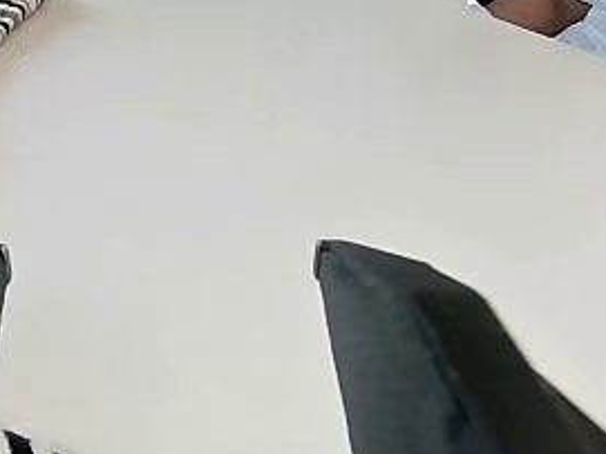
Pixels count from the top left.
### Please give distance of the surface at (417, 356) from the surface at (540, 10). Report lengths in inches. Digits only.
39.4

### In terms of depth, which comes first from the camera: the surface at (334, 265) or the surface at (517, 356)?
surface at (517, 356)

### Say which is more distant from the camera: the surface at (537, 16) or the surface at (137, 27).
surface at (537, 16)

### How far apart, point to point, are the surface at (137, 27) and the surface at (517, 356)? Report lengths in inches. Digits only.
11.2

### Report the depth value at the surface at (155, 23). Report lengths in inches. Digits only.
12.9

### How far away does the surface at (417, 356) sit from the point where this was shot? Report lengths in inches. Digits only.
2.8

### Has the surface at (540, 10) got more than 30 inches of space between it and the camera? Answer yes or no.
Yes

